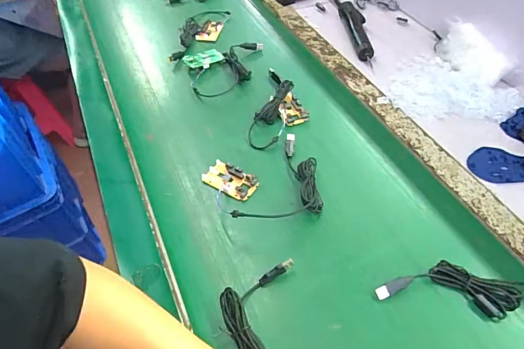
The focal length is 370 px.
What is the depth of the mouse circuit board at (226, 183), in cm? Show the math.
Edges: (207, 170), (254, 192)
Physical size across the view ≈ 7.8 cm
Apparent size = √((254 − 207)² + (192 − 170)²) = 52 px
Depth = focal length × physical size ÷ apparent size = 370 × 7.8 ÷ 52 = 55.5 cm
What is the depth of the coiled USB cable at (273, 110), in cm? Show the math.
Edges: (282, 79), (257, 151)
Physical size across the view ≈ 13.5 cm
Apparent size = √((282 − 257)² + (151 − 79)²) = 76 px
Depth = focal length × physical size ÷ apparent size = 370 × 13.5 ÷ 76 = 65.7 cm
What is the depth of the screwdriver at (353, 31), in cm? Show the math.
Edges: (344, 0), (370, 61)
Physical size across the view ≈ 14.7 cm
Apparent size = √((370 − 344)² + (61 − 0)²) = 66 px
Depth = focal length × physical size ÷ apparent size = 370 × 14.7 ÷ 66 = 82.4 cm
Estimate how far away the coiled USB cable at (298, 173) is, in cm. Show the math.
Edges: (229, 212), (323, 205)
Physical size across the view ≈ 13.8 cm
Apparent size = √((323 − 229)² + (212 − 205)²) = 94 px
Depth = focal length × physical size ÷ apparent size = 370 × 13.8 ÷ 94 = 54.3 cm
